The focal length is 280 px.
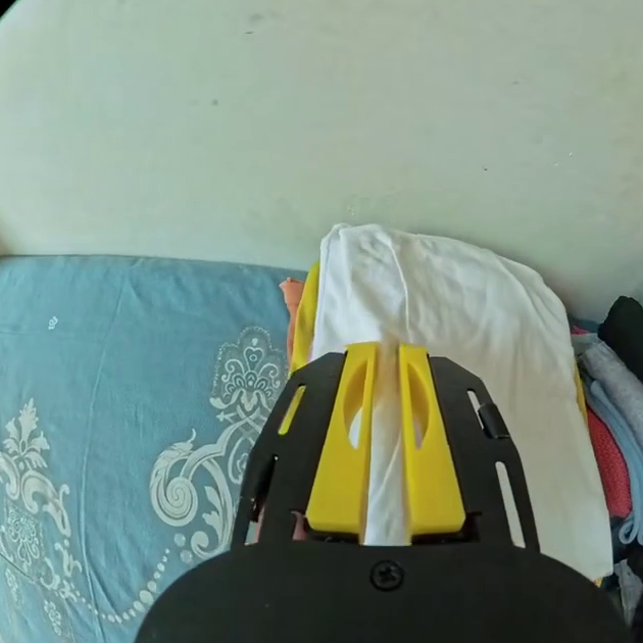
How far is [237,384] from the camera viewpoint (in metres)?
0.375

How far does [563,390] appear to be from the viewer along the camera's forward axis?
22.0 centimetres

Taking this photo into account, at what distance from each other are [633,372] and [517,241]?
0.282 meters

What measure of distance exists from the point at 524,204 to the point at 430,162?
0.151 metres

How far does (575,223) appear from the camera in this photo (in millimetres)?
310

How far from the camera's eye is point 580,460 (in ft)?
0.572

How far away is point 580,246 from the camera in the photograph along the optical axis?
340mm

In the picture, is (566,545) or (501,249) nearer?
(566,545)

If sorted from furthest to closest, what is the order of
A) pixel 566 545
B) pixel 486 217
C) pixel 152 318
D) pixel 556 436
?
pixel 152 318 > pixel 486 217 > pixel 556 436 > pixel 566 545

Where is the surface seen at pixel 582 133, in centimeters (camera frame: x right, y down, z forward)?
(28.8, -24.4, 20.5)

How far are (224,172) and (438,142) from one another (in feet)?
0.900

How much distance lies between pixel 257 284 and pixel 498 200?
385 millimetres

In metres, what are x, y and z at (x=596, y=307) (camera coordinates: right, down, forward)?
(0.602, -0.052, 0.440)

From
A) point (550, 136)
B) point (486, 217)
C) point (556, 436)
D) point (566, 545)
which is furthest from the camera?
point (486, 217)

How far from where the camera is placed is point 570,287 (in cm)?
41.6

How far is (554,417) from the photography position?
0.664ft

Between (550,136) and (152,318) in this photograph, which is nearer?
(550,136)

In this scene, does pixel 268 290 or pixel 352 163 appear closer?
pixel 352 163

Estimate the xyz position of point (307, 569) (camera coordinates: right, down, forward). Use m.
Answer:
(-0.005, 0.046, 0.042)

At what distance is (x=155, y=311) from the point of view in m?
0.426

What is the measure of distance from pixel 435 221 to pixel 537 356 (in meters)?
0.240

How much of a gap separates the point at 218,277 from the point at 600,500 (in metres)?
0.593

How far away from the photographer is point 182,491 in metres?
0.294
